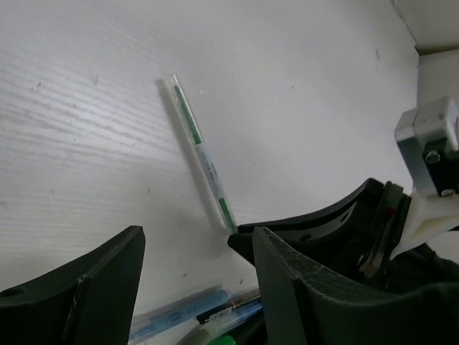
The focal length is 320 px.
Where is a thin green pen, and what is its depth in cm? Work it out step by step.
Location: (179, 98)
Edge pixels: (170, 77), (235, 232)
Span in the image = √((235 - 170)² + (232 - 77)²) = 168 px
Real span ≈ 13.6 cm
Distance = focal length · real span / span in the image = 320 · 13.6 / 168 = 25.9 cm
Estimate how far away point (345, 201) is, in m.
0.208
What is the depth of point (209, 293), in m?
0.264
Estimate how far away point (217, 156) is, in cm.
27.1
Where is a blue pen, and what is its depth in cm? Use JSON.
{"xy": [206, 301], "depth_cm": 25.5}
